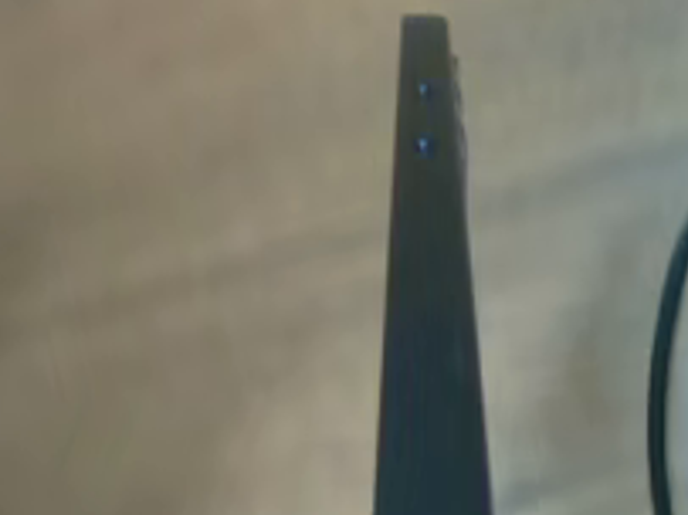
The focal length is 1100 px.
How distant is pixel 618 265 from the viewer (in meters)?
0.317

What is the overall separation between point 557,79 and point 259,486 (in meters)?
0.158

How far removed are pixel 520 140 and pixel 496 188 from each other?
0.017 m

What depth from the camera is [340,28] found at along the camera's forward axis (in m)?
0.391

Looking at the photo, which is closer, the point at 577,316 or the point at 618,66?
the point at 577,316

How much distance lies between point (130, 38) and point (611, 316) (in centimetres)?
21.9

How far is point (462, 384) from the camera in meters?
0.089

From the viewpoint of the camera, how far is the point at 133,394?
0.374m

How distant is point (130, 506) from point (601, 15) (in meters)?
0.218

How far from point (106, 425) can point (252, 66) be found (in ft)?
0.442

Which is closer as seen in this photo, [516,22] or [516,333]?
[516,333]

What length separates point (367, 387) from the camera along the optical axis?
0.338 metres

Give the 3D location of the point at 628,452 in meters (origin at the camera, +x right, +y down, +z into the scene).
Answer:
(0.079, 0.054, 0.296)

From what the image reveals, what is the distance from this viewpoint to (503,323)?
0.326 meters

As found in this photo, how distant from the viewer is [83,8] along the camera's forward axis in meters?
0.448

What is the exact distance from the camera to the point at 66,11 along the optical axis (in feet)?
1.480

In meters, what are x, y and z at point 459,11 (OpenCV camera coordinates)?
(0.039, -0.081, 0.372)

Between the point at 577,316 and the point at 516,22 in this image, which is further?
the point at 516,22

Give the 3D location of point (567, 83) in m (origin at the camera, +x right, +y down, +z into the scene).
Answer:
(0.071, -0.054, 0.345)

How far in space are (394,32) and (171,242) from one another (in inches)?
4.12

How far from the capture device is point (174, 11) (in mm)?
427
